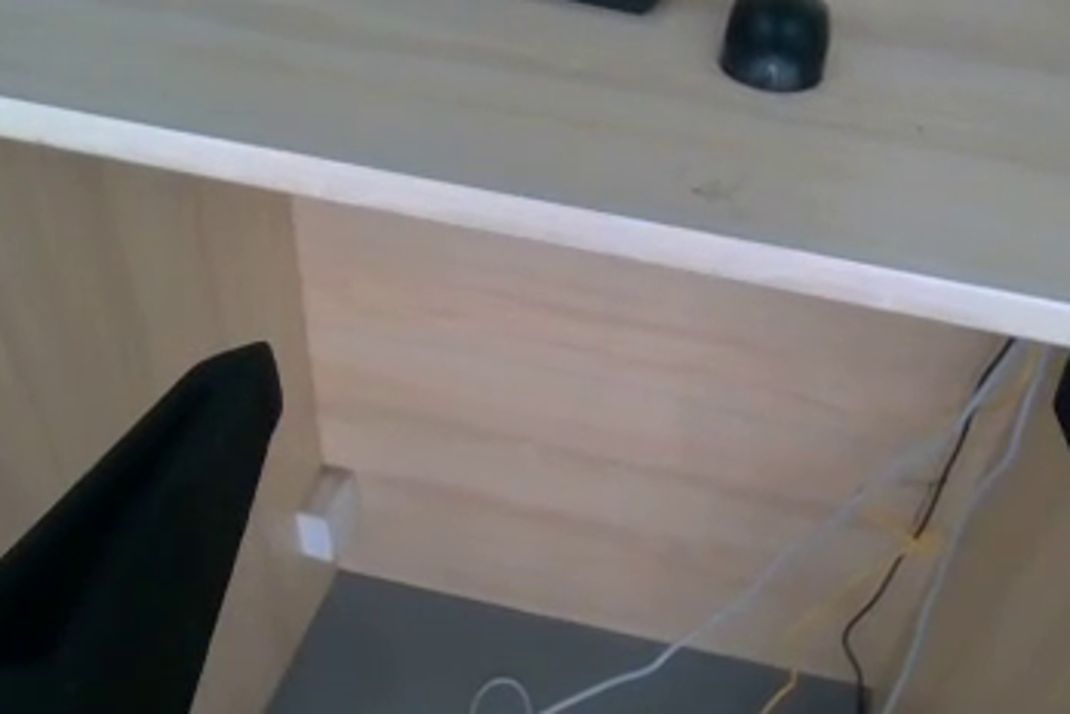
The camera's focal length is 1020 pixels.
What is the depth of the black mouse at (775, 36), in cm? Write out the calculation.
Actual span ~ 4.8 cm
Endpoints: (726, 27), (829, 47)
Apparent span = sqrt((829 - 726)**2 + (47 - 27)**2) = 105 px
Depth = focal length * actual span / apparent span = 1020 * 4.8 / 105 = 46.6 cm
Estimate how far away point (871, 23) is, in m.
0.534
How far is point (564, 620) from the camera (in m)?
1.283
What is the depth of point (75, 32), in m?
0.439
